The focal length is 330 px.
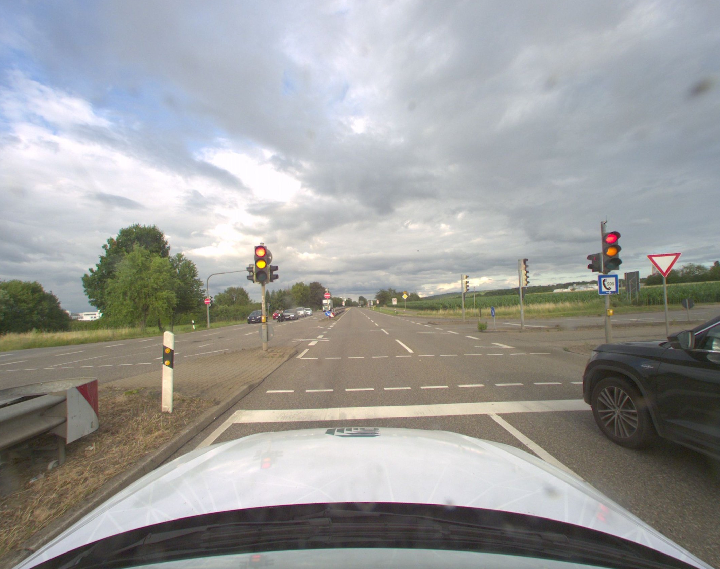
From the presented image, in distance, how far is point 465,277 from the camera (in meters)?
26.0

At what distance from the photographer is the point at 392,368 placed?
7790 millimetres

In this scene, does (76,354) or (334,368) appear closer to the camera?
(334,368)

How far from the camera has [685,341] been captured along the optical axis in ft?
9.49

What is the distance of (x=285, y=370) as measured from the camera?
7.72 metres

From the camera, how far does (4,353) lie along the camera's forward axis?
19.4 metres

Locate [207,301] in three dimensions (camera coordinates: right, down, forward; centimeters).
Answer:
(-1641, 183, 3440)

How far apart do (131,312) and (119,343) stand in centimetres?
1244

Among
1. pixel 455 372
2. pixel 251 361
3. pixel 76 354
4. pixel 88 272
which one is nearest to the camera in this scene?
pixel 455 372

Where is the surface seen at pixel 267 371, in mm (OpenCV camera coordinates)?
(-2193, 2028, 7540)

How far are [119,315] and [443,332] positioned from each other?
98.1 feet

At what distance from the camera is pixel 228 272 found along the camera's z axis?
35041 mm

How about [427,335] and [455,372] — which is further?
[427,335]

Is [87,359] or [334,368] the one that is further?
[87,359]

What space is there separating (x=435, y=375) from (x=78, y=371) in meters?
10.3

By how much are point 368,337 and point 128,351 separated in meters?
11.2

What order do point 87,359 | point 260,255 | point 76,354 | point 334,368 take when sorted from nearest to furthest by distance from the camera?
point 334,368
point 260,255
point 87,359
point 76,354

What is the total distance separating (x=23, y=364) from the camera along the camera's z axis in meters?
12.1

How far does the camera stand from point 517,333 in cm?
1651

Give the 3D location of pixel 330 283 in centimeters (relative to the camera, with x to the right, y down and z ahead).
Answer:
(-323, -5, 3500)

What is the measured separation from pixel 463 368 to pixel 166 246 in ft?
132

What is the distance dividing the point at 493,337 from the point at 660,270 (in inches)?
245

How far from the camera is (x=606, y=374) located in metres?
3.95
